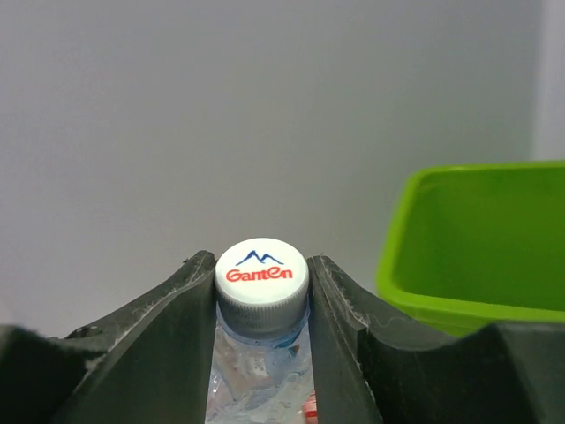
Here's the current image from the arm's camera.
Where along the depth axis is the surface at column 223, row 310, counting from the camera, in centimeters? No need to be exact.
Roughly 12cm.

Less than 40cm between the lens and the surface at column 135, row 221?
No.

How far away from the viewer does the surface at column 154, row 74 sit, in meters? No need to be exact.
Roughly 0.63m.

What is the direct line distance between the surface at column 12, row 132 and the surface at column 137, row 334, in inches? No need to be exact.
Roughly 31in.

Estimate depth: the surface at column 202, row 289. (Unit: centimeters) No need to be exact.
Roughly 11cm.

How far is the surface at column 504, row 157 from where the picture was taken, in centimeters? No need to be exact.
Roughly 71cm.

